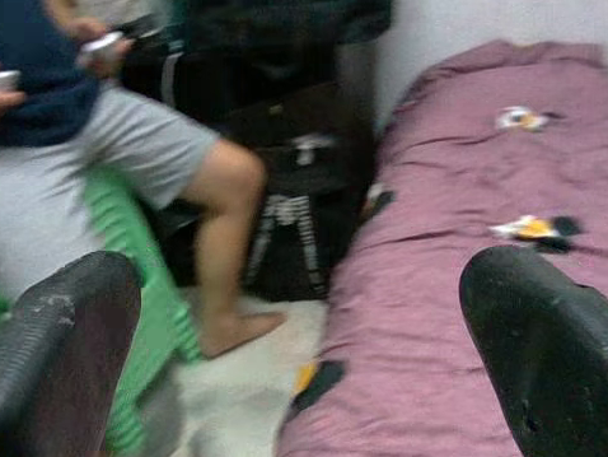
lens-to-spot at (419, 444) distance:
0.486 m.
closer to camera (the spot at (83, 166) vs the spot at (256, 176)):
The spot at (83, 166).
farther target (the spot at (365, 383), the spot at (182, 415)):
The spot at (182, 415).
depth at the spot at (159, 359):
1.059 m.
sensor-to-spot at (191, 14) distance:
1.159 m.
Euclidean the spot at (182, 415)–the spot at (191, 14):
0.876 m.
the spot at (256, 176) / the spot at (83, 166) distance:
0.332 m.
